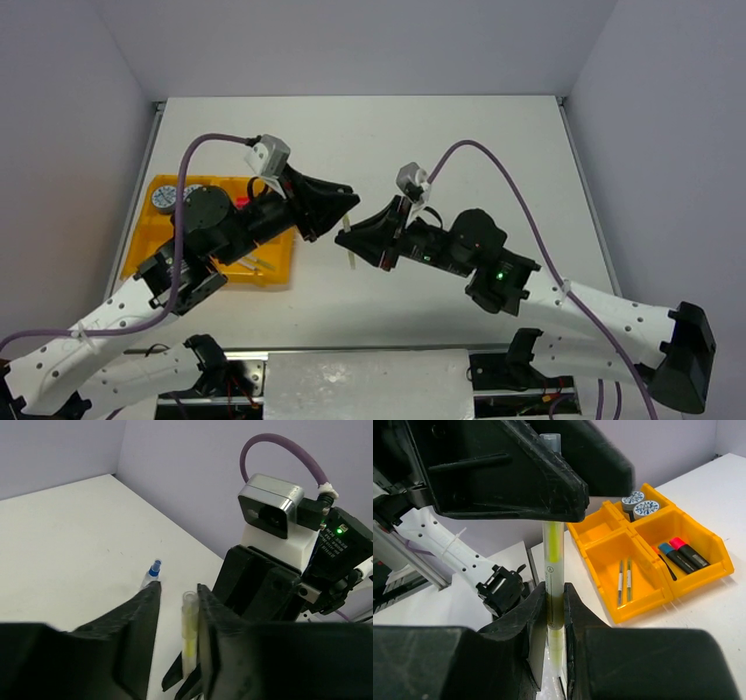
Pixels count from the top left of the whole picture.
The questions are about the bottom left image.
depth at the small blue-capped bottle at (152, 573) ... 0.519 m.
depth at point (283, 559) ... 0.183 m.
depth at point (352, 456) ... 0.532 m.
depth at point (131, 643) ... 0.074 m.
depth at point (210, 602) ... 0.106 m.
